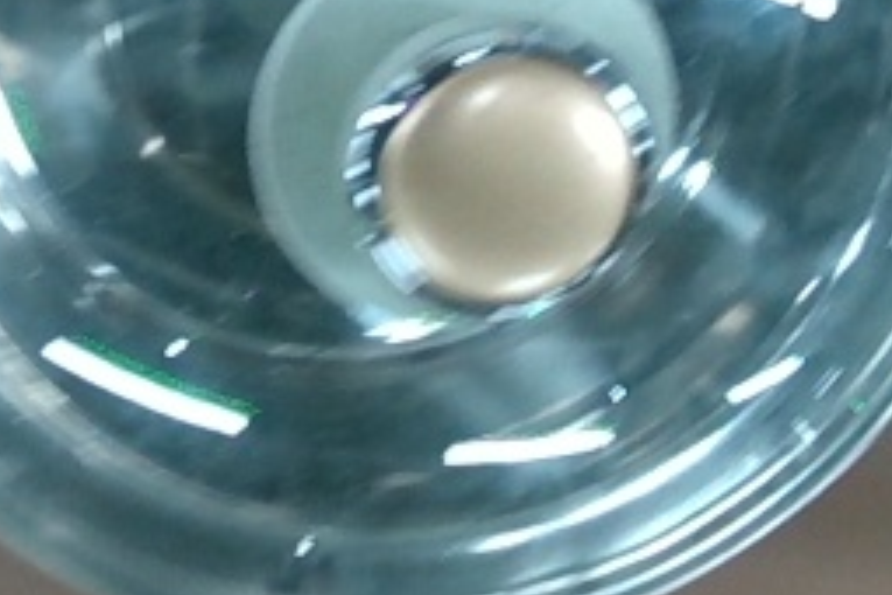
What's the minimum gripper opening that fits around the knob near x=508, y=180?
I'd estimate 3.7 cm.
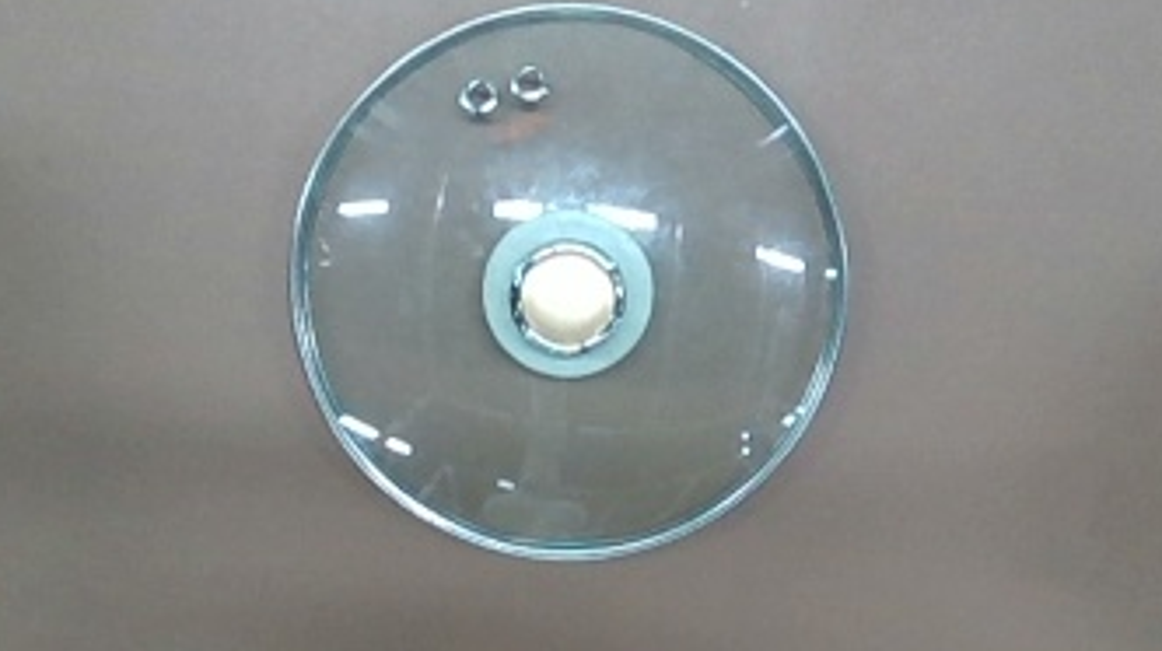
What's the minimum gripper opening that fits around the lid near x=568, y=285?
I'd estimate 23.9 cm.
